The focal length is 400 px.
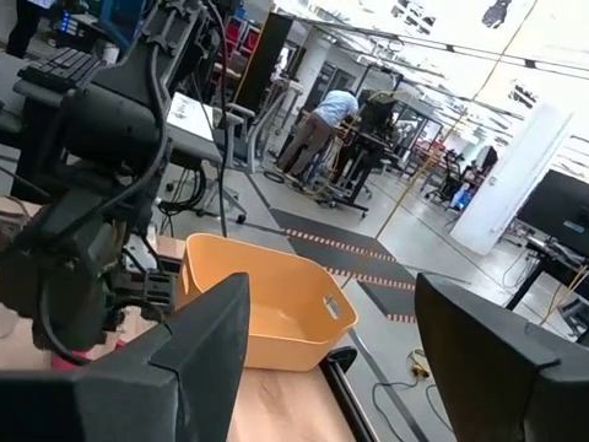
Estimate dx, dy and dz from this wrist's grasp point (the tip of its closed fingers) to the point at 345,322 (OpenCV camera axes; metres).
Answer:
(0.072, 0.144, 0.532)

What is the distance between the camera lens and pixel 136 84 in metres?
0.32

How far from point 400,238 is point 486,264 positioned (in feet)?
4.17

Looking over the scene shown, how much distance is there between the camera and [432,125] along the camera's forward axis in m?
5.59

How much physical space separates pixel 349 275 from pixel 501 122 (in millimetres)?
3299

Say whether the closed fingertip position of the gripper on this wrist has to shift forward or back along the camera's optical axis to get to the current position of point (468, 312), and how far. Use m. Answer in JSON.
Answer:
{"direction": "back", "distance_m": 0.031}

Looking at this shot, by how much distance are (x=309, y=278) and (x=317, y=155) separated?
434.7 cm

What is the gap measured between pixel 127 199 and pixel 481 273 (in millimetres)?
5566

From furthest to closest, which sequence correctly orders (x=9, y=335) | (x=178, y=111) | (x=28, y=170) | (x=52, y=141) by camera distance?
(x=178, y=111), (x=28, y=170), (x=9, y=335), (x=52, y=141)

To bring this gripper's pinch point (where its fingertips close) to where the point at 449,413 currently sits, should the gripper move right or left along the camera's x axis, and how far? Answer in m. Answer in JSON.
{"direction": "right", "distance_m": 0.024}

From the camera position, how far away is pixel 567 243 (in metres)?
2.66

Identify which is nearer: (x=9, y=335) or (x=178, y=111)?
(x=9, y=335)

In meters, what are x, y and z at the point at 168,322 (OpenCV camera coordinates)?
(-0.024, 0.019, 0.075)

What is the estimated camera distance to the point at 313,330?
0.71m

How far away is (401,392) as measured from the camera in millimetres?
2319

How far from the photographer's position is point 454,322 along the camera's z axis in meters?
0.08

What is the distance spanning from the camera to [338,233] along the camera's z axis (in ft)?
14.57

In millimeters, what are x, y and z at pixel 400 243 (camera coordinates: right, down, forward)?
(1347, 289, 5058)

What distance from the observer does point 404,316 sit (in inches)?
129.71

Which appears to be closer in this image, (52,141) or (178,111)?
(52,141)

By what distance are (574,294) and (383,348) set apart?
152.7 cm

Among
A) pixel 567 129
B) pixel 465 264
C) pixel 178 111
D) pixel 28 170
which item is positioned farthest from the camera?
pixel 465 264

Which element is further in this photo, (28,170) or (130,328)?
(28,170)

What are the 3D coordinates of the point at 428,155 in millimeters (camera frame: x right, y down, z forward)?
(1878, -917, 5565)

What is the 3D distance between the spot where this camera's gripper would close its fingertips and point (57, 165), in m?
0.26

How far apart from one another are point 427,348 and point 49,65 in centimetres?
105.9

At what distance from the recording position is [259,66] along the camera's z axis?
3.79 m
